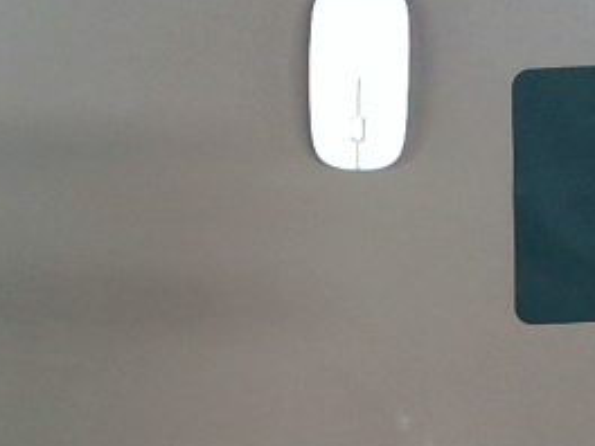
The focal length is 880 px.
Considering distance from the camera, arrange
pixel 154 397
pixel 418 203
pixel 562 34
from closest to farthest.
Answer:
pixel 562 34 → pixel 418 203 → pixel 154 397

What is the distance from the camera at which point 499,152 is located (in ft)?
1.739

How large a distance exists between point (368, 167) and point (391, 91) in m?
0.049

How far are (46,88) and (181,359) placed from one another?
19.1 cm

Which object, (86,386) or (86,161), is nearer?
(86,161)

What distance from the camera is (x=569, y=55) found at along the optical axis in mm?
512

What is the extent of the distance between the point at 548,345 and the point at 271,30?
26.6 centimetres

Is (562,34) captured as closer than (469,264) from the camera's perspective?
Yes

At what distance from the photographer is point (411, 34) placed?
1.702 ft

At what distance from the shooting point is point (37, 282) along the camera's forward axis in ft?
1.893

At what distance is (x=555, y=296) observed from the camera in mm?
547

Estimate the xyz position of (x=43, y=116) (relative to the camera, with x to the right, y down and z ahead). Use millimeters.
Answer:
(-155, -66, 551)

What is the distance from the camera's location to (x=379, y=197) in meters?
0.544

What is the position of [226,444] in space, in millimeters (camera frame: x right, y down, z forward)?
(-47, 149, 593)

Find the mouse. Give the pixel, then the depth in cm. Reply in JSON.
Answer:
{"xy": [361, 75], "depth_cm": 51.1}

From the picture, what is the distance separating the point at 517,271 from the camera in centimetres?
54.6

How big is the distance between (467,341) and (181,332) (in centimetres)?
18.6

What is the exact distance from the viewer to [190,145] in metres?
0.547
